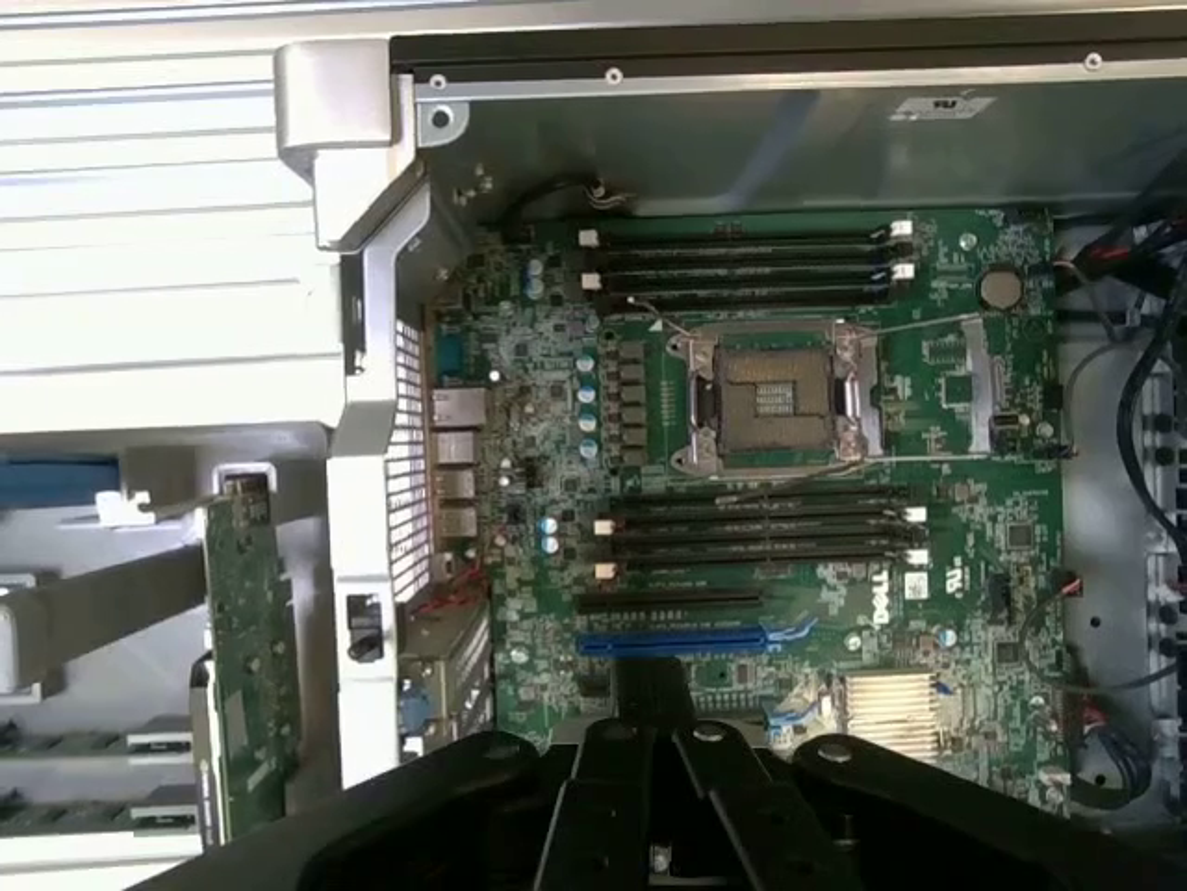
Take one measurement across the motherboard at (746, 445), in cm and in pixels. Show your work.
Actual size ≈ 24.9 cm
Opposite edges: (744, 216), (750, 723)
Apparent size = √((750 - 744)² + (723 - 216)²) = 507 px
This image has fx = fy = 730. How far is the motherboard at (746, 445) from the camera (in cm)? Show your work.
Depth = focal length · actual size / apparent size = 730 · 24.9 / 507 = 35.9 cm
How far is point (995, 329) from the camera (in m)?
0.35
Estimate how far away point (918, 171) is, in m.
0.31
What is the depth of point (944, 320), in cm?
35.5
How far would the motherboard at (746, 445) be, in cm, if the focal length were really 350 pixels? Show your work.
Depth = focal length · actual size / apparent size = 350 · 24.9 / 507 = 17.2 cm
